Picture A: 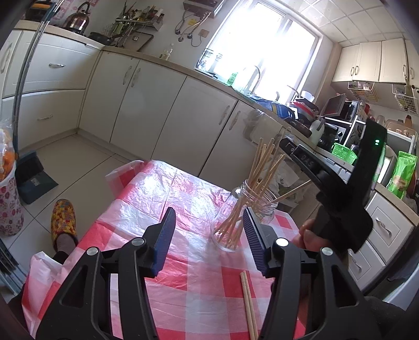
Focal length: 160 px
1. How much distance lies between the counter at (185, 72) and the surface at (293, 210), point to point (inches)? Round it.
49 inches
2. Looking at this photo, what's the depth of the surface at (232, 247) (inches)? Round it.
10 inches
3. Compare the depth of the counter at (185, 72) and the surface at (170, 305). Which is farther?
the counter at (185, 72)
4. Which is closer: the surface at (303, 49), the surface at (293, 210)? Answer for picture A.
the surface at (293, 210)
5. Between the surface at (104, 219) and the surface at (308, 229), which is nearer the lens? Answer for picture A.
the surface at (308, 229)
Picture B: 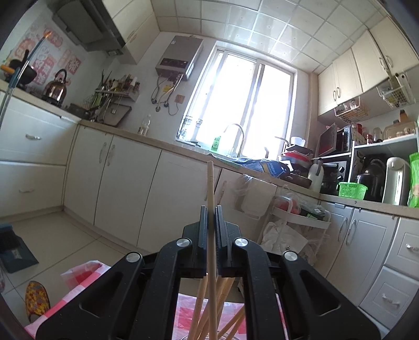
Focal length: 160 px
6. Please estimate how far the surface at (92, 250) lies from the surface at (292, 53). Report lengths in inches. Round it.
105 inches
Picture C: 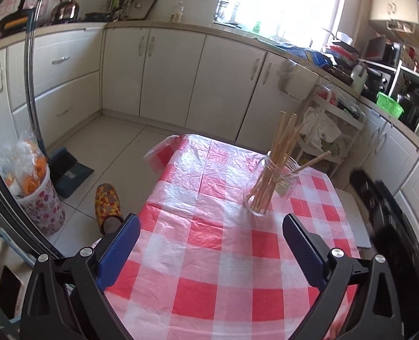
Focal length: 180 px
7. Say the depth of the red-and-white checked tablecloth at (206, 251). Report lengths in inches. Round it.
10 inches
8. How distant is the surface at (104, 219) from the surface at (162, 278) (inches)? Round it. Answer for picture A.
4 inches
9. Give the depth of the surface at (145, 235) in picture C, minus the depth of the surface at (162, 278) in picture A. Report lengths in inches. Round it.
3 inches
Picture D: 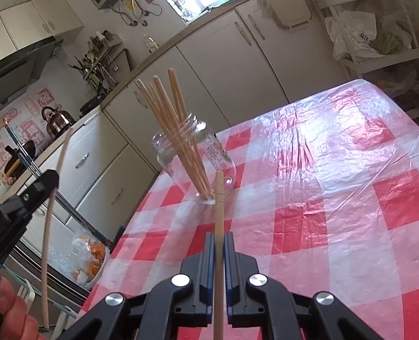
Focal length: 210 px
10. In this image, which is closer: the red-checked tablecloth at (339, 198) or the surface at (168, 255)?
the red-checked tablecloth at (339, 198)
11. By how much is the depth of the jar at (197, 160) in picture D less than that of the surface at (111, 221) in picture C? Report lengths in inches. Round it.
12 inches
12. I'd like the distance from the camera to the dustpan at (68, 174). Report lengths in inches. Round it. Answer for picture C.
28 inches
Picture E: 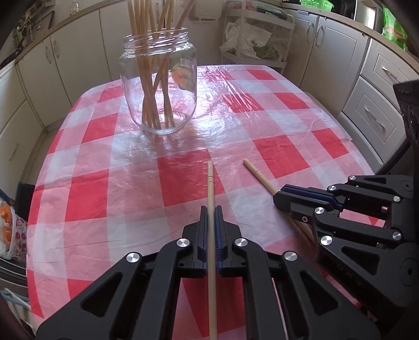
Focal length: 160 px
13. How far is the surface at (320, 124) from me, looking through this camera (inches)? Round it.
9 inches
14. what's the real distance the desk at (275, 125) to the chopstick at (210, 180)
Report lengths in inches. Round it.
5 inches
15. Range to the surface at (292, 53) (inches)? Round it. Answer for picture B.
53 inches
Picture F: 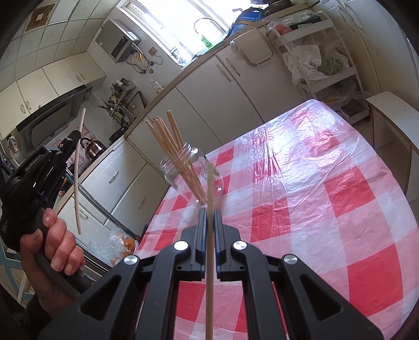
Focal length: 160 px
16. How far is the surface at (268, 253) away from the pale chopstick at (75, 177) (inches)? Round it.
10 inches
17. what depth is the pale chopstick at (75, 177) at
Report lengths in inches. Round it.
6 inches
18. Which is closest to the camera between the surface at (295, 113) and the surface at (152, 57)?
the surface at (295, 113)
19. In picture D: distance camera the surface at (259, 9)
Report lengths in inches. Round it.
29 inches
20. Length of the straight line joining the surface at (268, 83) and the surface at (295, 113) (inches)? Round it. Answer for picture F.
26 inches
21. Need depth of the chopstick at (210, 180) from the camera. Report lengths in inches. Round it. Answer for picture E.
6 inches
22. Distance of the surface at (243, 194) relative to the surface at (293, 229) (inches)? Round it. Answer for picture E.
2 inches
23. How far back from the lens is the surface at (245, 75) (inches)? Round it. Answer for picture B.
65 inches
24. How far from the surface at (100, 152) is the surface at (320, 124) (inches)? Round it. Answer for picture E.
13 inches
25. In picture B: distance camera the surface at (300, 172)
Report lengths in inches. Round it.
44 inches
